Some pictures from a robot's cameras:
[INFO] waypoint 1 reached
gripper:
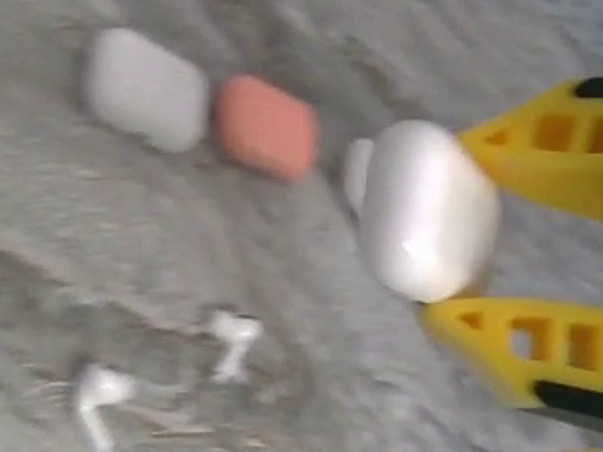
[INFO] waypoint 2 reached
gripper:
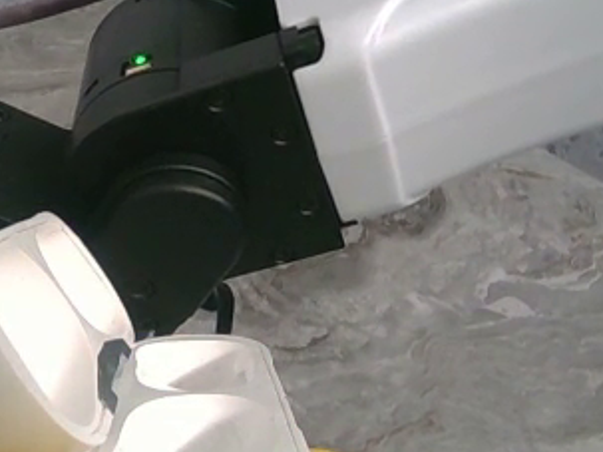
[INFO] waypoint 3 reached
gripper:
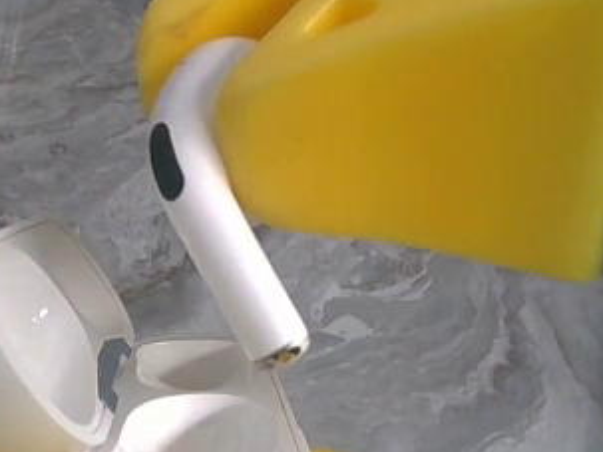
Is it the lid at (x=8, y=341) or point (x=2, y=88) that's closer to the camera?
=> The lid at (x=8, y=341).
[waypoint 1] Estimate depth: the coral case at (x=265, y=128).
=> Somewhere near 37.9 cm.
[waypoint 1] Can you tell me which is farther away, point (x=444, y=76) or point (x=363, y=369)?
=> The farther one is point (x=444, y=76).
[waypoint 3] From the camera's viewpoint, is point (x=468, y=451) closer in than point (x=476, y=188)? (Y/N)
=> N
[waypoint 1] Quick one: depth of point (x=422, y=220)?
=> It's about 19.8 cm away.
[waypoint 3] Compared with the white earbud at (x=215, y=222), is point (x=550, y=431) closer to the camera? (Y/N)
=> N
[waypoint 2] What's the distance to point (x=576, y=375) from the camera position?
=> 53.7 cm.
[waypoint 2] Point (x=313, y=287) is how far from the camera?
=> 52.9 cm.
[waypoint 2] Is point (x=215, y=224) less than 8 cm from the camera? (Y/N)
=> N
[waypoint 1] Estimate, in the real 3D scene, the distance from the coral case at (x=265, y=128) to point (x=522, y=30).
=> I'd say 44.4 cm.
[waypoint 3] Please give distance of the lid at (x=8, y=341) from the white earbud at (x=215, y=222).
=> Somewhere around 2.2 cm.
